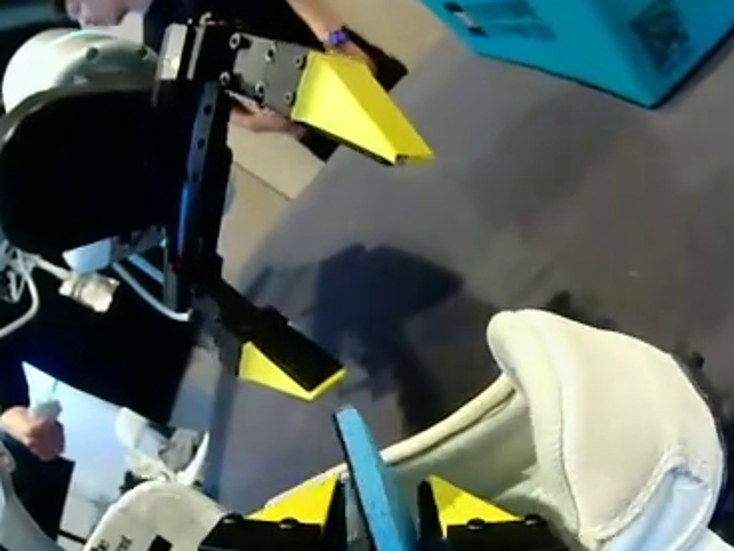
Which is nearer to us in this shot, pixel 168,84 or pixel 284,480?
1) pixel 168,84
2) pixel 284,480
1
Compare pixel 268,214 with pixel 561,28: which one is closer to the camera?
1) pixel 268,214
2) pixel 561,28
2
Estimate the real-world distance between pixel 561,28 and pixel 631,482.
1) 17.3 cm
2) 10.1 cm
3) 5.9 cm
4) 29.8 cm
4
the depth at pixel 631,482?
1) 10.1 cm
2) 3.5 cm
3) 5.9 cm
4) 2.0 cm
3
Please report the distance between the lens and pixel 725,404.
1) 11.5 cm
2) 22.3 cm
1
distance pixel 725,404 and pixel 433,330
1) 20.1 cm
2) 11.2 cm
1
